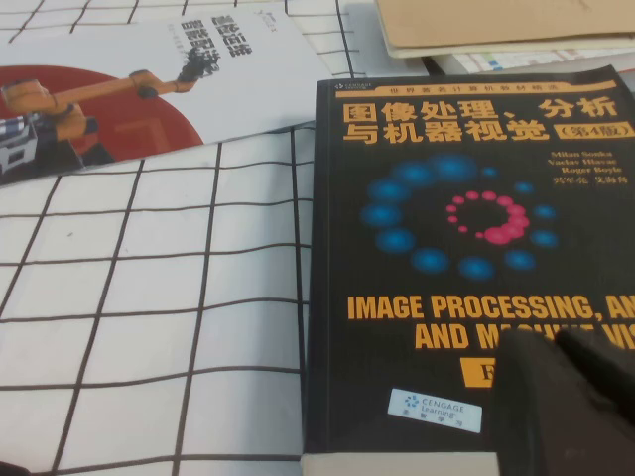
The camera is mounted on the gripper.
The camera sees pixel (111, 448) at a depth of 23.2cm.
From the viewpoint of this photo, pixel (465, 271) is 25.5cm away.
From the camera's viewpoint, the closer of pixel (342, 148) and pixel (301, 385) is pixel (301, 385).
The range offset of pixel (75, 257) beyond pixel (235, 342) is 4.4cm.
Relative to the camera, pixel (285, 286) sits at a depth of 29.3cm.
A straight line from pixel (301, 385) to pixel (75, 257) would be 14.2cm long.
